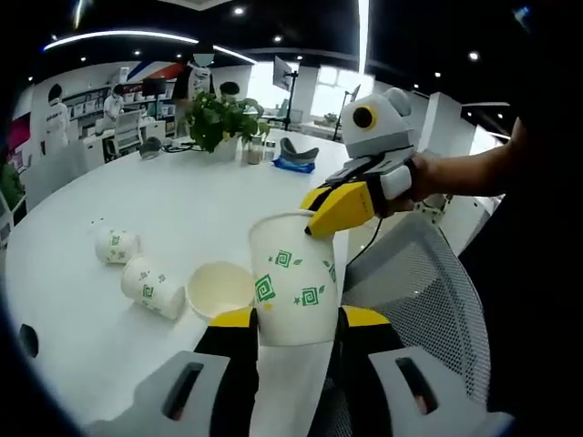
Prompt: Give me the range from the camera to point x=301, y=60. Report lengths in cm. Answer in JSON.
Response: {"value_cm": 424.3}

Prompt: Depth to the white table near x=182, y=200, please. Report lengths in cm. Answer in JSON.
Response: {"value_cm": 45.9}

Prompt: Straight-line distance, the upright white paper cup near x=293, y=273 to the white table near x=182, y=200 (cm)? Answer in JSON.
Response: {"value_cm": 47.6}

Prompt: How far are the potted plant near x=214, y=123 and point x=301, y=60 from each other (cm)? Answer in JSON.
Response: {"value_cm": 561.5}

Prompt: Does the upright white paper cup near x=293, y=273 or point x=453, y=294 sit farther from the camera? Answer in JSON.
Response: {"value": "point x=453, y=294"}

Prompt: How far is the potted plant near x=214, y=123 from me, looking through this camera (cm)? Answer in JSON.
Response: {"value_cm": 59.6}

